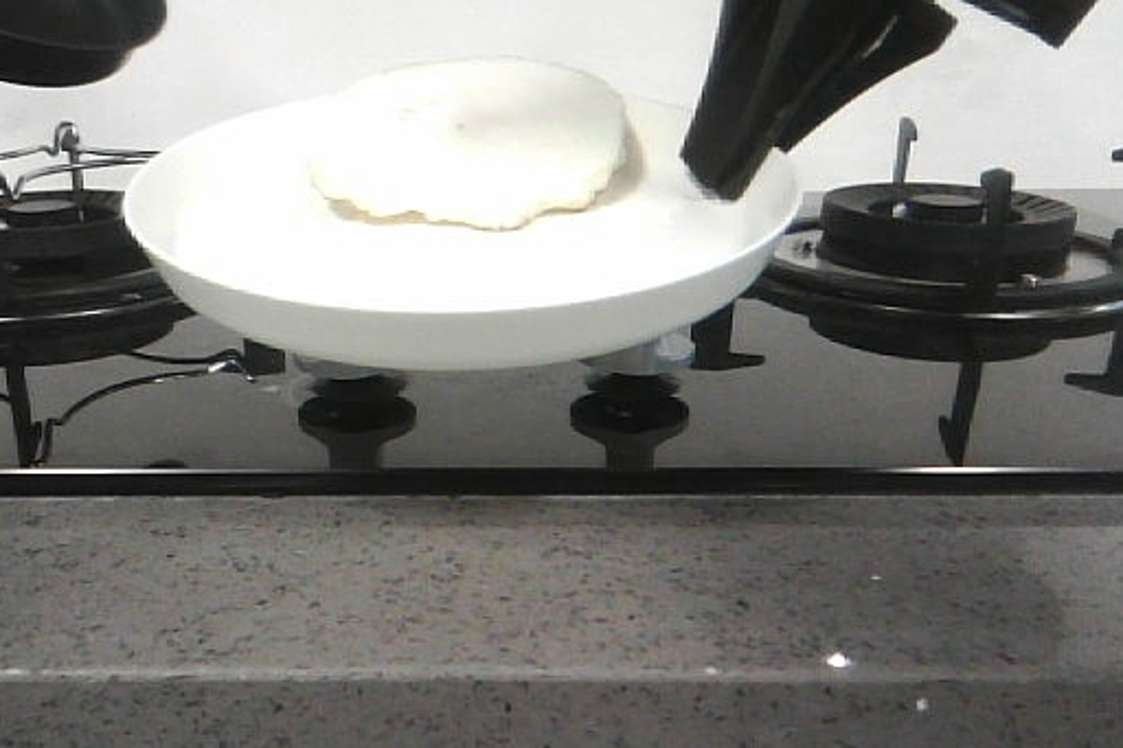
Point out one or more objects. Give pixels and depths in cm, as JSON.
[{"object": "fried egg", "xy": [444, 143], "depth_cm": 32.8}, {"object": "white round plate", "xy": [222, 202], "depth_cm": 33.9}, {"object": "black glass gas cooktop", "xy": [808, 424], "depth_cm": 48.6}]
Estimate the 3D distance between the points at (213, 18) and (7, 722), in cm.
63.7
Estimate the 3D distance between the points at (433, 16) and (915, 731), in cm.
64.5
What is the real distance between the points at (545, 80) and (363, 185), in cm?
8.7
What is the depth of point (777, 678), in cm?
23.0
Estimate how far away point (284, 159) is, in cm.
36.2
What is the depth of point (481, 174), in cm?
31.7
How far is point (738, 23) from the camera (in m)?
0.314
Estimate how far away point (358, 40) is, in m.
0.748
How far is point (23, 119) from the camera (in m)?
0.775
